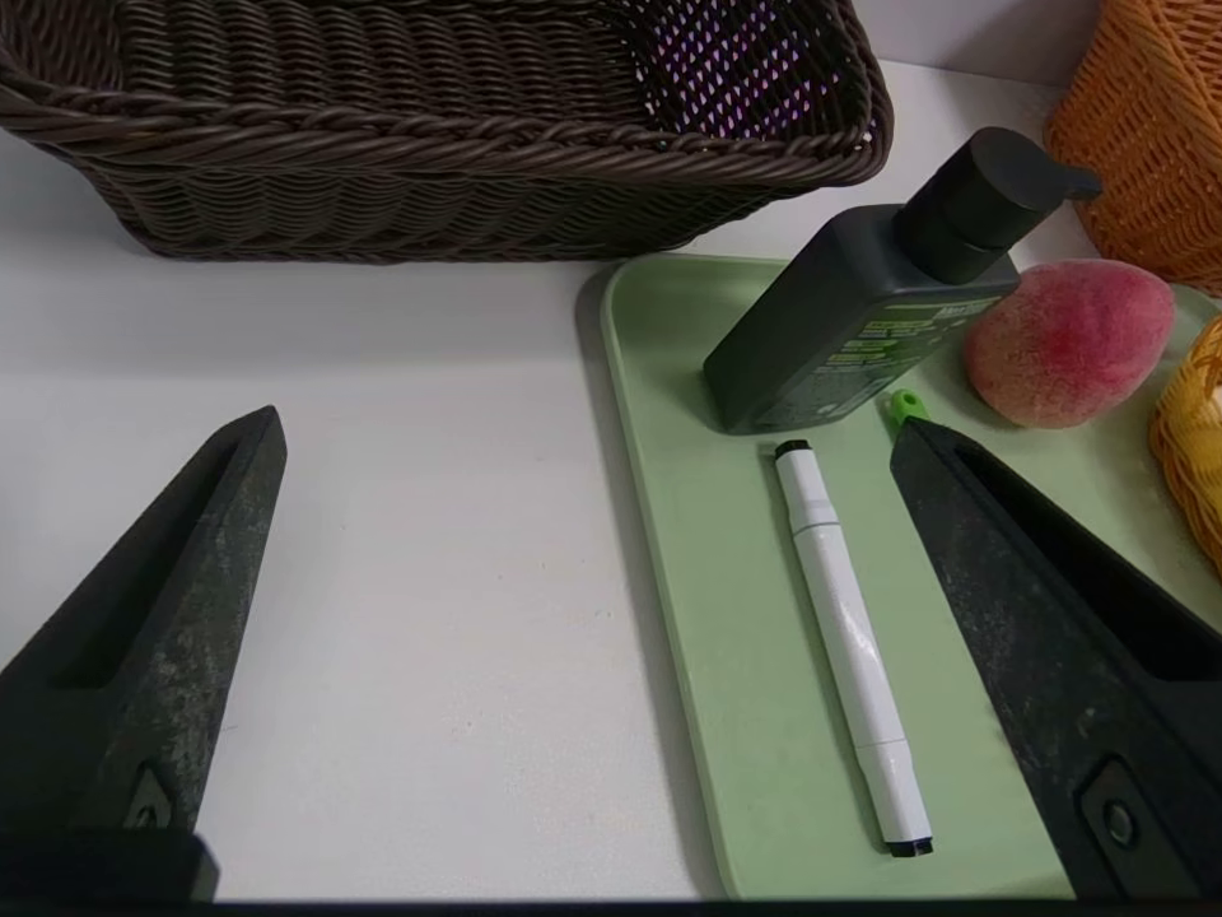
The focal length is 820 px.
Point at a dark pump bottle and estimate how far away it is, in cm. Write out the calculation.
Position in the image: (899, 271)
Edges: (719, 410), (1049, 157)
Span in the image = √((1049 − 719)² + (410 − 157)²) = 416 px
Actual span ≈ 13.7 cm
Distance = focal length × actual span / span in the image = 820 × 13.7 / 416 = 27.0 cm
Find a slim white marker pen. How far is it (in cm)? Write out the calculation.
Position in the image: (814, 524)
Edges: (789, 440), (913, 855)
Span in the image = √((913 − 789)² + (855 − 440)²) = 433 px
Actual span ≈ 15.2 cm
Distance = focal length × actual span / span in the image = 820 × 15.2 / 433 = 28.8 cm
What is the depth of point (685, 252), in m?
0.356
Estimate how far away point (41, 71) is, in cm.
24.3
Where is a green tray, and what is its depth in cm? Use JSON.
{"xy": [786, 797], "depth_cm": 27.9}
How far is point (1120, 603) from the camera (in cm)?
8.6
